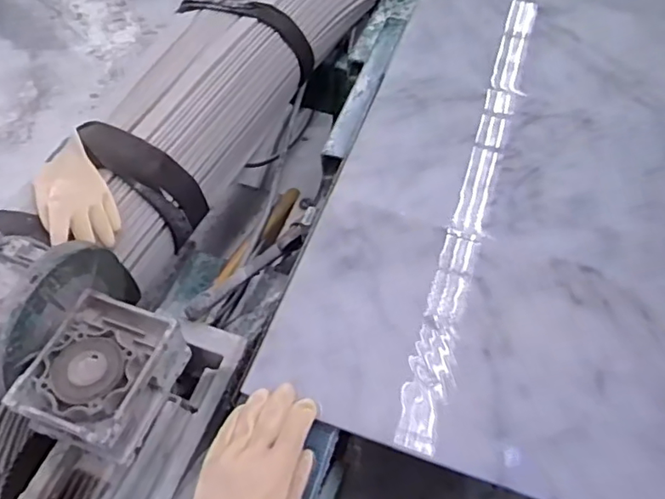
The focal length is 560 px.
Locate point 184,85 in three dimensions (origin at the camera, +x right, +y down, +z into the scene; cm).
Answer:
(-26.4, -29.2, 98.5)

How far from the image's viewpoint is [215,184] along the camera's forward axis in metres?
1.02

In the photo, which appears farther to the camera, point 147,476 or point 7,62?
point 7,62

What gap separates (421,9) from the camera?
1057 millimetres

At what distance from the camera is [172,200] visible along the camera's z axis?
3.018ft

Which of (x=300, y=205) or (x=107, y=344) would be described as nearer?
(x=107, y=344)

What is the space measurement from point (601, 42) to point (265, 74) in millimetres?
617

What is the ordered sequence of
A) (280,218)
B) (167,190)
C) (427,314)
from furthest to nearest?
1. (280,218)
2. (167,190)
3. (427,314)

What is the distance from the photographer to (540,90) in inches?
35.06

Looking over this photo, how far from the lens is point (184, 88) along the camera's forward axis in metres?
0.98

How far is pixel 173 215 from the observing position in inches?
36.41

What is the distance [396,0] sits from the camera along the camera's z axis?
3.922 feet

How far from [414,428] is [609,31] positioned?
84.5 centimetres

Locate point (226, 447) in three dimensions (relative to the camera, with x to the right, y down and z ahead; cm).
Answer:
(-11.0, 20.5, 59.0)

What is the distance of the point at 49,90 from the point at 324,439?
1880mm

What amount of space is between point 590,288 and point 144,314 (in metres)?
0.54

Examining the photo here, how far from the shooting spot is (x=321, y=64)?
118.7 cm

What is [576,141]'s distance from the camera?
2.826 feet

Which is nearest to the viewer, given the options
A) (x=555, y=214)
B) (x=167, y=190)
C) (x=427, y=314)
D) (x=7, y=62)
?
(x=427, y=314)

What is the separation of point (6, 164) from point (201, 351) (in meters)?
1.43

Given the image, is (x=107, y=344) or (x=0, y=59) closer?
(x=107, y=344)

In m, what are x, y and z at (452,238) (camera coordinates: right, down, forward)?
(0.158, -0.015, 0.736)

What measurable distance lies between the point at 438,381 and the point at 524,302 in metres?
0.16
